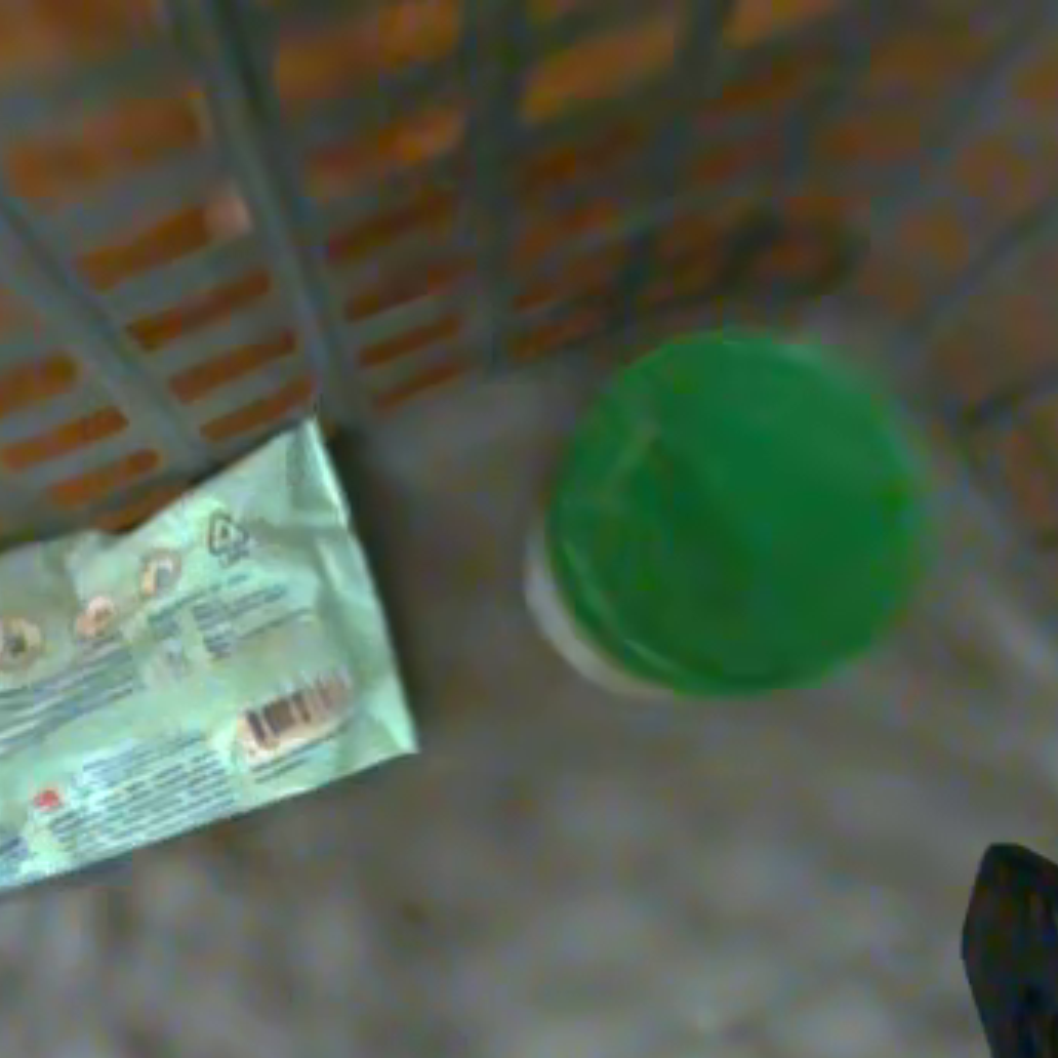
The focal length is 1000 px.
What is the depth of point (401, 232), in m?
0.17
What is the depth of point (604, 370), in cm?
25.6
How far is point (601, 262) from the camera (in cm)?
21.6
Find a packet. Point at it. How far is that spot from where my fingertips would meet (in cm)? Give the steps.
Where the fingertips would meet: at (470, 910), depth ≈ 9.5 cm
Packet: at (96, 690), depth ≈ 21.5 cm
Ahead = object depth - fingertip depth = 21.5 - 9.5 = 12.0 cm
Right of the fingertips ≈ -8.2 cm
Down from the fingertips ≈ -0.5 cm
Straight-line distance = √(ahead² + right² + down²) = √(12.0² + (-8.2)² + (-0.5)²) = 14.5 cm
